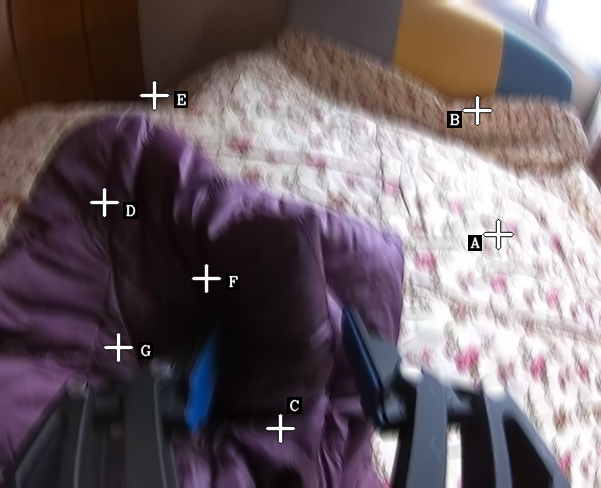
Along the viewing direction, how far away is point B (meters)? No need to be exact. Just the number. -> 0.75
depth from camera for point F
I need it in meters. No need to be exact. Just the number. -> 0.10
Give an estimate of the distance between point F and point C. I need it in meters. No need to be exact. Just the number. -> 0.06
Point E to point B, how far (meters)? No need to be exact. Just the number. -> 1.31
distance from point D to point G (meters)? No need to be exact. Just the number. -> 0.07
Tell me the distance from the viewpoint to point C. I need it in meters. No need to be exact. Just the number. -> 0.09
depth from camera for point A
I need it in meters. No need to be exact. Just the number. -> 0.33
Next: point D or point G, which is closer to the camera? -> point G
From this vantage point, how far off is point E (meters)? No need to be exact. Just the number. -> 1.11
